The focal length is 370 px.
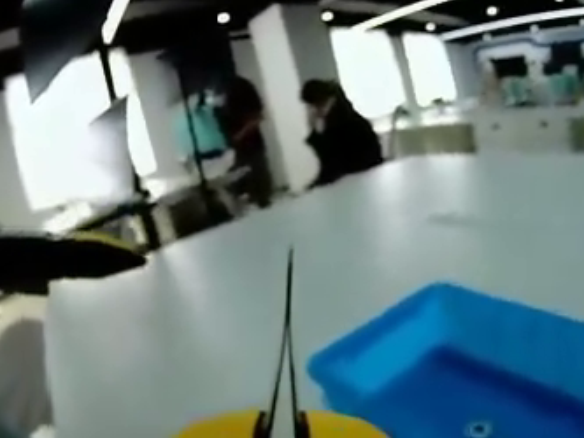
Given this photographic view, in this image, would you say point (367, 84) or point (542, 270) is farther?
point (367, 84)

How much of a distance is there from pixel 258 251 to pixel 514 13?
240.96 inches

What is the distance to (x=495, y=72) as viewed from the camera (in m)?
4.608

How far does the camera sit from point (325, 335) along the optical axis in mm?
324

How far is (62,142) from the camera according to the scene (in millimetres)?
3463

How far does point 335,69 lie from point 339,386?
4.516 m

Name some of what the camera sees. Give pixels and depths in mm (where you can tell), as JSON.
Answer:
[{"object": "tweezers", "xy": [284, 324]}, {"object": "container", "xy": [484, 384], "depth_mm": 205}]

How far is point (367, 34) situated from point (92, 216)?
17.518 feet

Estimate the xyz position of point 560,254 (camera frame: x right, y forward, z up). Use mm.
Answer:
(305, 340, -38)

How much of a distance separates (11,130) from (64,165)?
2.526ft

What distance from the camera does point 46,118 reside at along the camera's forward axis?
131.09 inches

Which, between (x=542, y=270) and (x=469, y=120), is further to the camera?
(x=469, y=120)

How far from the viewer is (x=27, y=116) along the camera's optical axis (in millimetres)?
3200

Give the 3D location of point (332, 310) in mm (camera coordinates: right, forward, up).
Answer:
(41, 366, -93)

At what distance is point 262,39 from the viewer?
4.133 m

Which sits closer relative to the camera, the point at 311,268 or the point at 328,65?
the point at 311,268

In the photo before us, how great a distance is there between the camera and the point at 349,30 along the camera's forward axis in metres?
4.873

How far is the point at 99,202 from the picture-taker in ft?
3.096
